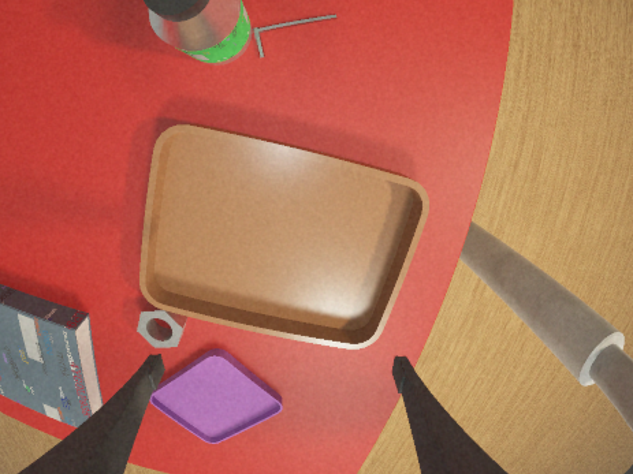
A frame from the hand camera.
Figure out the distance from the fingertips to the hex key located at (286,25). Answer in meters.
0.216 meters in a straight line.
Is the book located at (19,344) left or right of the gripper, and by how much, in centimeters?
It's 27.9 centimeters to the left.
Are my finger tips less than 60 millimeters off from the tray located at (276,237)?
no
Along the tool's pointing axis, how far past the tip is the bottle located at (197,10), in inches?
Approx. 1.7 inches.
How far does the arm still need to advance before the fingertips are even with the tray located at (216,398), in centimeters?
Around 13.4 centimeters to go.
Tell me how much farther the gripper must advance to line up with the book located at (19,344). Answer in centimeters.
10.2 centimeters from the fingertips.
